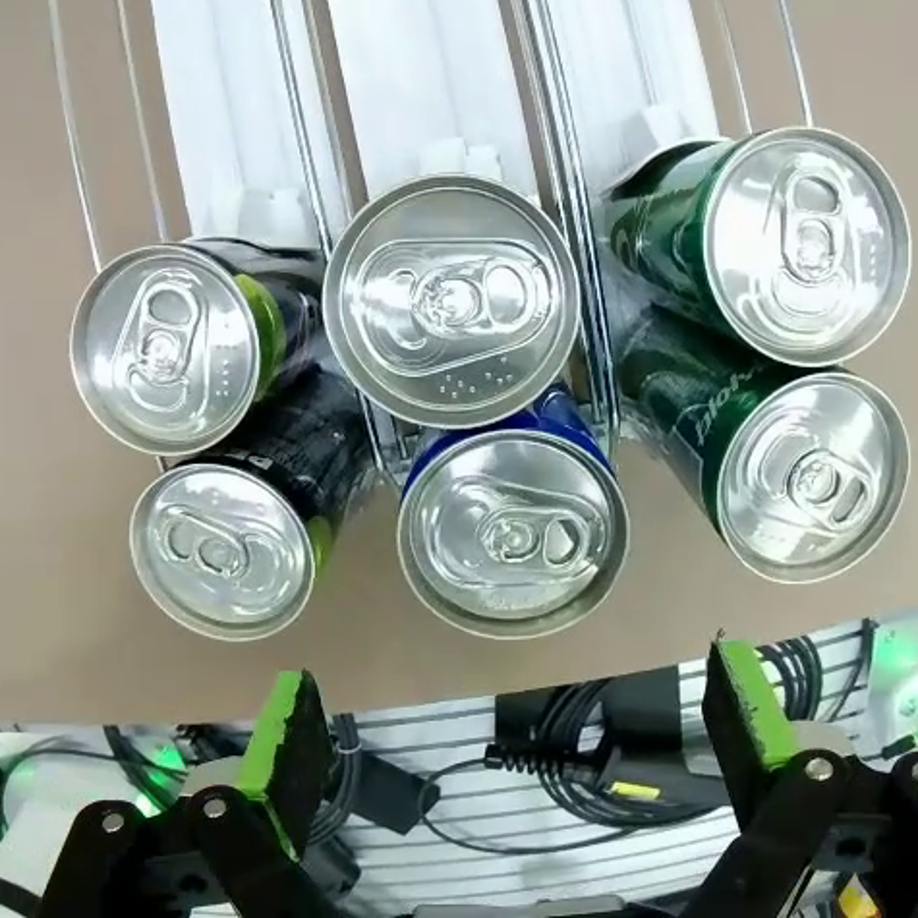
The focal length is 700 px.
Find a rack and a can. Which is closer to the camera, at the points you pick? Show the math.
Rack: pixel (534, 57), depth ≈ 23.7 cm
Can: pixel (453, 288), depth ≈ 13.4 cm
Compare the depths: 13.4 < 23.7
Answer: can
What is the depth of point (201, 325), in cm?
15.4
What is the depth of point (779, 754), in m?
0.095
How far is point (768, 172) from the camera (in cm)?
12.6
